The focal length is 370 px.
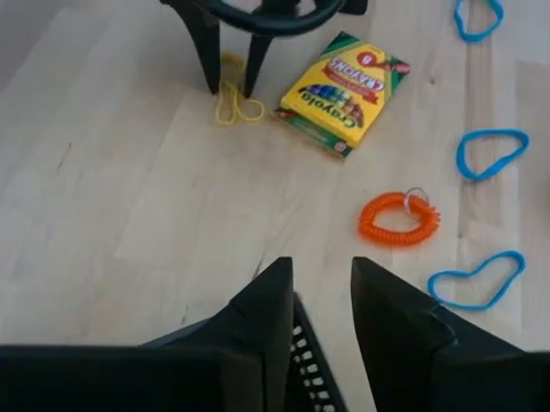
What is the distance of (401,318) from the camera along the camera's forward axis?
0.069 metres

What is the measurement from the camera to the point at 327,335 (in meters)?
0.239

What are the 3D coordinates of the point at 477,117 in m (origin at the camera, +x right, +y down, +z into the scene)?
(0.175, -0.077, 0.315)

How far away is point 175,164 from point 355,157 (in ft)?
0.460

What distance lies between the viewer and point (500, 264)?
0.262 meters

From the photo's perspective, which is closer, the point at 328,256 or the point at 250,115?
the point at 328,256

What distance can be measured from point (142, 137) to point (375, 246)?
0.196 metres

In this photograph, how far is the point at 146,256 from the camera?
0.256 metres

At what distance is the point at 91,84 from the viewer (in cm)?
31.3

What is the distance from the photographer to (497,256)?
263mm

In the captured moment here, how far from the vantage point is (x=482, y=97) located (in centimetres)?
32.4

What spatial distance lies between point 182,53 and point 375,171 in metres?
0.198

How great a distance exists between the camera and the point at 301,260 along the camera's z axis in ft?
0.848

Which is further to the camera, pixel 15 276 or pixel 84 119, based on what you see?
pixel 84 119

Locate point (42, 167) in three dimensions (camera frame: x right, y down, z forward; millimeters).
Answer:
(-173, -29, 280)

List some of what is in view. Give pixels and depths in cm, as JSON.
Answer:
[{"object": "orange coil", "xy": [398, 218], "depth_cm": 27.3}]

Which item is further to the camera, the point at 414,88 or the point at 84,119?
the point at 414,88

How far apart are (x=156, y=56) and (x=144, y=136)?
0.083m
